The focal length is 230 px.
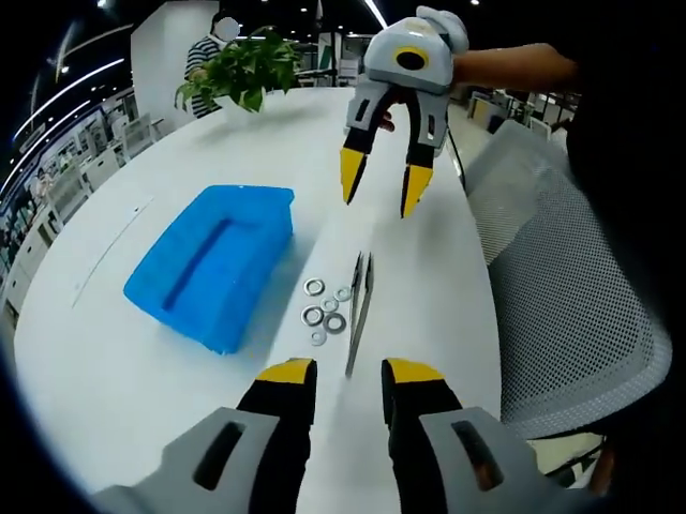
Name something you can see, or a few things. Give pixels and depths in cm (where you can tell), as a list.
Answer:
- mesh chair (567, 280)
- tweezers (360, 312): 19.1 cm

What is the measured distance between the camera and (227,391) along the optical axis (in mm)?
135

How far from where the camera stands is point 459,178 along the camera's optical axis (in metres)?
0.379

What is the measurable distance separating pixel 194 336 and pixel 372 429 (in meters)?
0.135

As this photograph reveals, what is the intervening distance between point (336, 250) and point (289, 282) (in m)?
0.060

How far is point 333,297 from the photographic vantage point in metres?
0.200

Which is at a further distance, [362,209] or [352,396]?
[362,209]

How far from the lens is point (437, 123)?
168 mm

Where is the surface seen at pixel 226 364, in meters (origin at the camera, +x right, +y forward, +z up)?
(-0.099, 0.150, -0.086)

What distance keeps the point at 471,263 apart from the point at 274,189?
23.2 cm

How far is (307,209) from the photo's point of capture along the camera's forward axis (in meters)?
0.286

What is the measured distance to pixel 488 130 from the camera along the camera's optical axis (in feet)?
12.555

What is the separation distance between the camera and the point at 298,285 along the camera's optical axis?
207mm

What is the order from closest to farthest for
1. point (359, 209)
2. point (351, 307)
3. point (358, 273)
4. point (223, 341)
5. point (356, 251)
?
point (223, 341) → point (351, 307) → point (358, 273) → point (356, 251) → point (359, 209)

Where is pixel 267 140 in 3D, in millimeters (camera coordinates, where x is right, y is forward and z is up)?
(-198, 477, 288)

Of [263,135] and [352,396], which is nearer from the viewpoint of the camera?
[352,396]

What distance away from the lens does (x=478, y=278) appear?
218 mm

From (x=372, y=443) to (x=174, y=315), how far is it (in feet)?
0.684
